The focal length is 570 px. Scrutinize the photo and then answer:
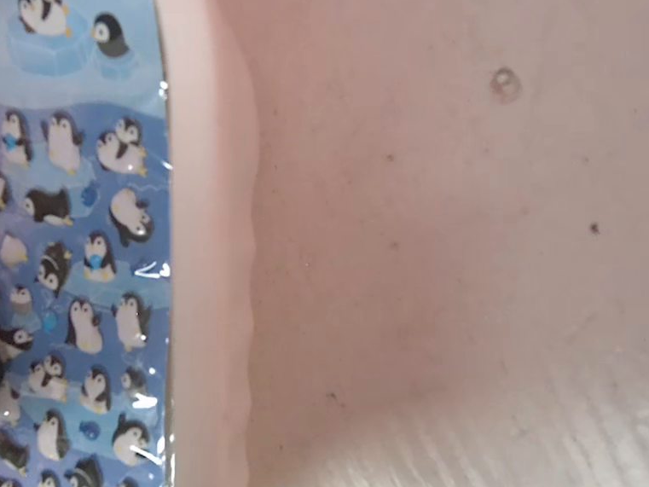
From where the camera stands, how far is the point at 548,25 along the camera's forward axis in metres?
0.121

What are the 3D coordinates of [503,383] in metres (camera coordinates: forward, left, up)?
(0.127, -0.034, -0.027)

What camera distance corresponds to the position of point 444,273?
12.7cm

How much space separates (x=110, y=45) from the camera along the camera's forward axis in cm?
12.1

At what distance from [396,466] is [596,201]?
0.063 m

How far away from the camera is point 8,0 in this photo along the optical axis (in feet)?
0.398

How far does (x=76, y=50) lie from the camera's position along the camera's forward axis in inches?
4.79

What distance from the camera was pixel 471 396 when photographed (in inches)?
5.03

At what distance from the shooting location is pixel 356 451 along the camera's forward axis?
0.132 m

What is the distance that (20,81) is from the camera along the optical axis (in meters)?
0.125

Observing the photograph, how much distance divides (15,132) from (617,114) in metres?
0.126

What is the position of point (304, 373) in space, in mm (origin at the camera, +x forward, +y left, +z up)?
(132, 6, -28)

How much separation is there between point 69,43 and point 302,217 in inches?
2.52

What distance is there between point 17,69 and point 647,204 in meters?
0.133

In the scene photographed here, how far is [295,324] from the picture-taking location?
0.131 metres

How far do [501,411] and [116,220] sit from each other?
0.299 ft

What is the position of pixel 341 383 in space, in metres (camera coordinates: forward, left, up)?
(0.131, -0.002, -0.029)

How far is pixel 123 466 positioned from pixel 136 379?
0.90 inches
